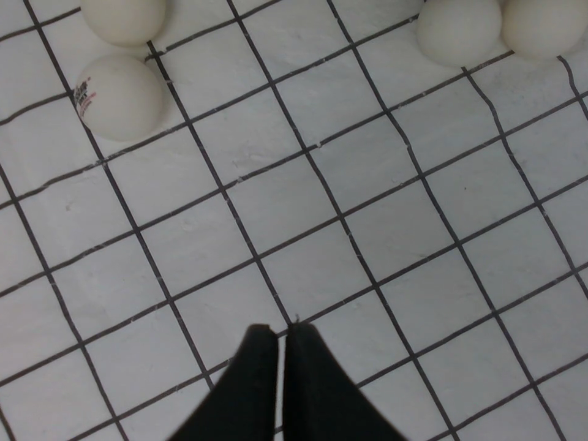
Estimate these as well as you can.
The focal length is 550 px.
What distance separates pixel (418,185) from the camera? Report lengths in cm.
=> 28 cm
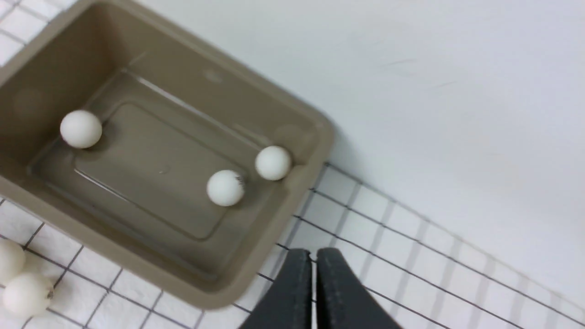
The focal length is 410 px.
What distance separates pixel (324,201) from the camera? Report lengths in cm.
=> 49 cm
